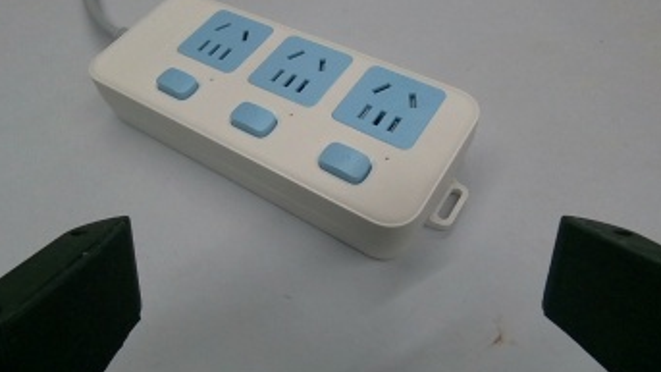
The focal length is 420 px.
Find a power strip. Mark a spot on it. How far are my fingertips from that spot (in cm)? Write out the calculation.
Where the fingertips would meet: at (348, 249), depth: about 11.2 cm
Power strip: at (336, 133), depth: about 15.8 cm
Forward = object depth - fingertip depth = 15.8 - 11.2 = 4.6 cm
Right of the fingertips: about 0.0 cm
Down from the fingertips: about -4.1 cm
Total distance = sqrt(forward^2 + right^2 + down^2) = sqrt(4.6^2 + 0.0^2 + (-4.1)^2) = 6.2 cm
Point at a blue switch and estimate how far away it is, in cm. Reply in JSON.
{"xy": [251, 118], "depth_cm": 16.3}
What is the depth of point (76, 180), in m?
0.197
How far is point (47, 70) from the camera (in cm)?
23.7
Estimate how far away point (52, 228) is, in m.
0.185
